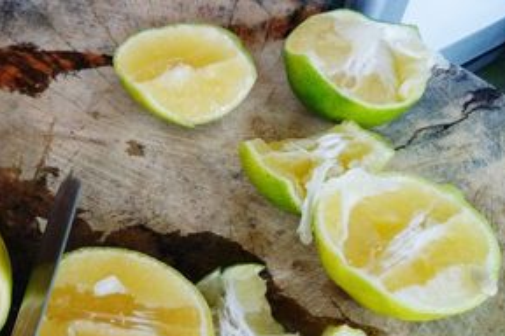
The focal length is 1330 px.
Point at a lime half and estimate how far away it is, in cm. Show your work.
Pixel: (405, 245)
Edge pixels: (316, 207), (497, 284)
Apparent span = sqrt((497 - 316)**2 + (284 - 207)**2) = 197 px
Actual span ~ 6.5 cm
Depth = focal length * actual span / apparent span = 1330 * 6.5 / 197 = 43.9 cm
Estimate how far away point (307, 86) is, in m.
0.475
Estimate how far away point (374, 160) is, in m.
0.462
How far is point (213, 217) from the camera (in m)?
0.466
